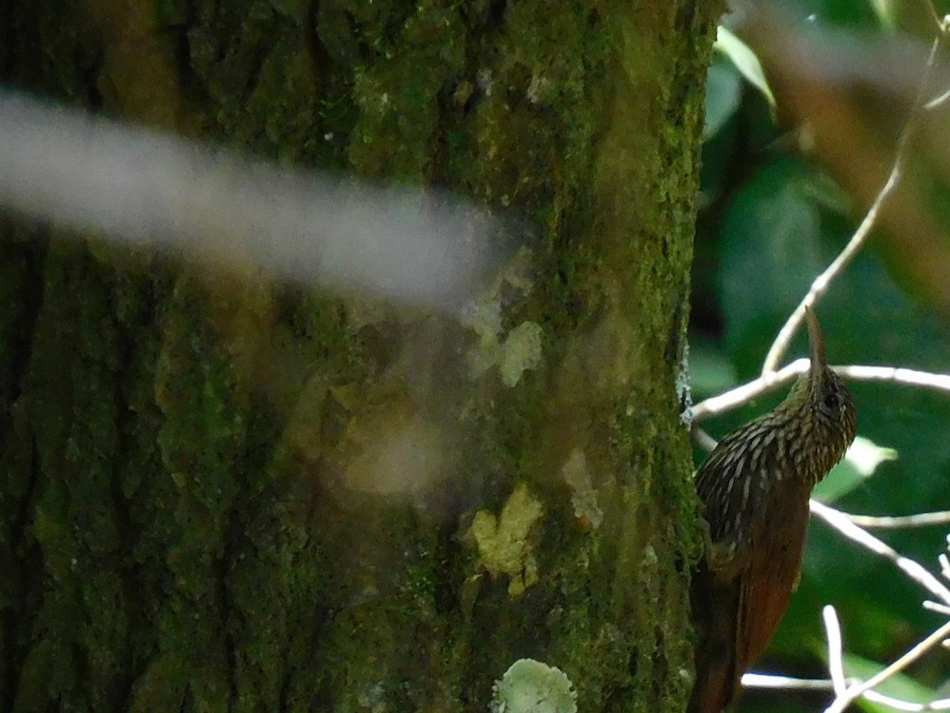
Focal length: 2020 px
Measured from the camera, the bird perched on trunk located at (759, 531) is 96.7cm away.
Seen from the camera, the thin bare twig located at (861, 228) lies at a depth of 98.8cm.
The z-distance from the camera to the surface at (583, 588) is 68.4cm.
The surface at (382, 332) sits 65.3cm from the camera.
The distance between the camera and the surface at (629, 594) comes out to 69.6cm.
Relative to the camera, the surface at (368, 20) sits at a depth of 63.7cm.
